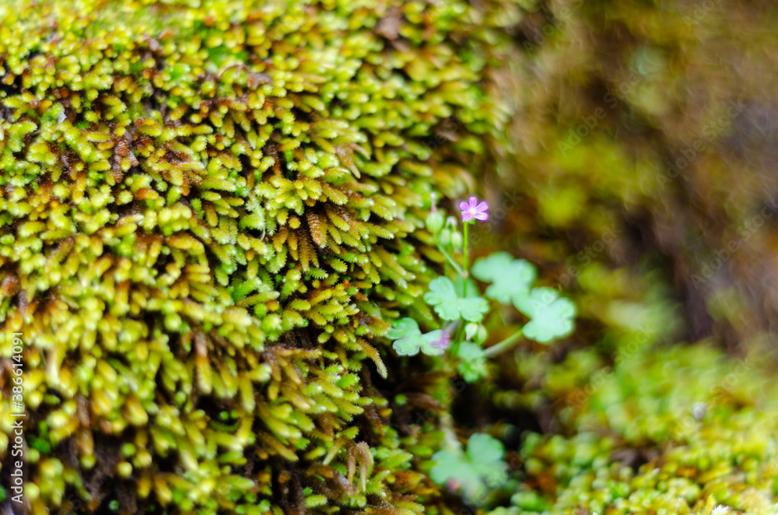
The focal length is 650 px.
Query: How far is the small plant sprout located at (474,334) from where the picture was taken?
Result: About 19.2 cm
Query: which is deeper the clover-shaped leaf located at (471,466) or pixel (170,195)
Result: The clover-shaped leaf located at (471,466)
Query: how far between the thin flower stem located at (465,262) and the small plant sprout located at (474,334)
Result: About 2.1 cm
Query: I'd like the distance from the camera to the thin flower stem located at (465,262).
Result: About 19.4 cm
